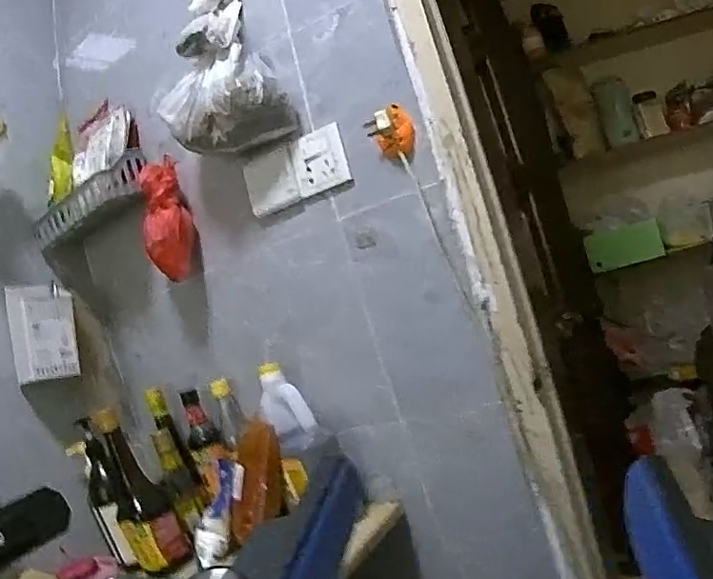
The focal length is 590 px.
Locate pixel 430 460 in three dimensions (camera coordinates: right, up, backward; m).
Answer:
(0.101, -0.244, -0.809)

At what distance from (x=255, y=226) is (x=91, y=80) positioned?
0.534 m

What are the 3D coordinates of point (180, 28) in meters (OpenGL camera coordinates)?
(-0.327, 0.451, -0.926)

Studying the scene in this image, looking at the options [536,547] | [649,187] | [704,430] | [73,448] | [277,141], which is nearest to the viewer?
[536,547]

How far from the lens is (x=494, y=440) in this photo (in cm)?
76.3

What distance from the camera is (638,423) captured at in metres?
1.481

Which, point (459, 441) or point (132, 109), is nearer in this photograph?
point (459, 441)

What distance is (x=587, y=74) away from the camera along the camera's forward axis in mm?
1856

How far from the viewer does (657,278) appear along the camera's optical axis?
1.763 m

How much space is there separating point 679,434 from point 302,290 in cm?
120.0

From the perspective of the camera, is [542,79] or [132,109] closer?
[132,109]

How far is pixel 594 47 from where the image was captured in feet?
5.900

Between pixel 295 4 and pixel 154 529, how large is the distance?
0.808 meters

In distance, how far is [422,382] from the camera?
79.9cm

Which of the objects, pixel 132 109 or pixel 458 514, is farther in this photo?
pixel 132 109

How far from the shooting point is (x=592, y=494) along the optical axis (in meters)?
0.802

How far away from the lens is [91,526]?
92.6cm

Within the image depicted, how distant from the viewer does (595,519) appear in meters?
0.787

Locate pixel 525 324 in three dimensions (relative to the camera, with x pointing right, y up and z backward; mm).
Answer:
(223, -46, -753)

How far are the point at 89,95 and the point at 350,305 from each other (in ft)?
2.360

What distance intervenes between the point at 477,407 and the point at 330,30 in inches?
22.56

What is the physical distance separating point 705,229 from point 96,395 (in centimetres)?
177.7

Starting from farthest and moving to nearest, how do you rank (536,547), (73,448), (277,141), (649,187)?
1. (649,187)
2. (73,448)
3. (277,141)
4. (536,547)
